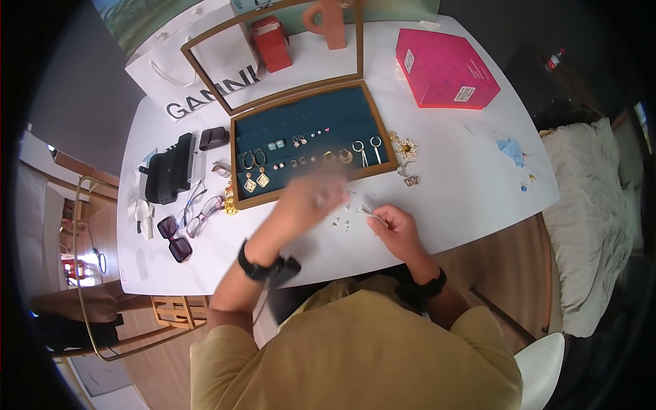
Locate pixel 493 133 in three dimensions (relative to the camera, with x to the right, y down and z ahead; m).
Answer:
(0.435, -0.207, 0.439)

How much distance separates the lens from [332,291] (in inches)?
18.23

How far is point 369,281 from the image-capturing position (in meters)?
0.463

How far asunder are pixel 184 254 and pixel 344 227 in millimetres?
413

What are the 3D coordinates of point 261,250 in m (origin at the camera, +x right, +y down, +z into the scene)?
(-0.106, 0.060, 0.276)

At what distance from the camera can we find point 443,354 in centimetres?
18.1

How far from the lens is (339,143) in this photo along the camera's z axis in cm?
43.1

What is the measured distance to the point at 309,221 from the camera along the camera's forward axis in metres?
0.281

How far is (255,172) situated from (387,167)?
0.917 feet

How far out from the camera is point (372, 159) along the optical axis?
42.8 centimetres

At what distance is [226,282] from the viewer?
0.298 metres

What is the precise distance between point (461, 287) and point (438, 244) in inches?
36.09

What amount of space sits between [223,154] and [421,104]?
1.693ft

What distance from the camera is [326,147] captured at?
1.406 feet

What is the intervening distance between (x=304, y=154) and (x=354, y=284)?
1.020 ft

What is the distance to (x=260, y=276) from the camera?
30.5 cm

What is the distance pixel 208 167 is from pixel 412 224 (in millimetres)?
500

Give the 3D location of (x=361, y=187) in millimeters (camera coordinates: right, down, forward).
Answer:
(50, -41, 433)

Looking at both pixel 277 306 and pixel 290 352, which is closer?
pixel 290 352
